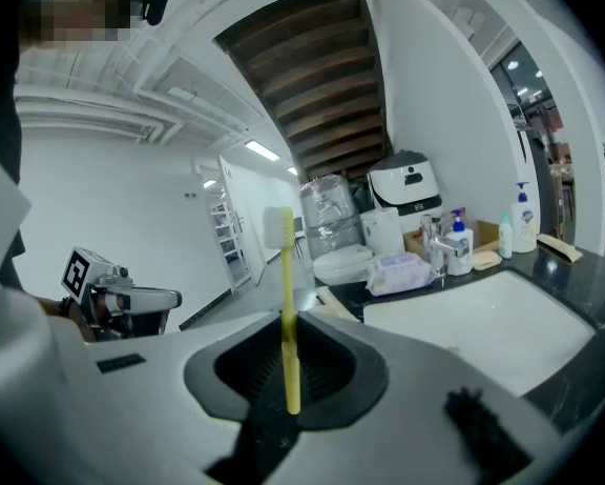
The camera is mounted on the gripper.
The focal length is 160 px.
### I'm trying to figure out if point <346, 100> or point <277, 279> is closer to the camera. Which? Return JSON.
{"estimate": "point <346, 100>"}

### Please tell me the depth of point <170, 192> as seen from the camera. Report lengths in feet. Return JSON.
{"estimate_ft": 5.0}

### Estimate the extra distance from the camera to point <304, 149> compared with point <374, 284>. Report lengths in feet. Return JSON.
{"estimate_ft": 5.0}

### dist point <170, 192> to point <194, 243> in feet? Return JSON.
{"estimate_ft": 2.3}

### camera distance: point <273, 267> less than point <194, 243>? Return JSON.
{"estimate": false}

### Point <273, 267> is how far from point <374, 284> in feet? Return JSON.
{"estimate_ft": 9.2}

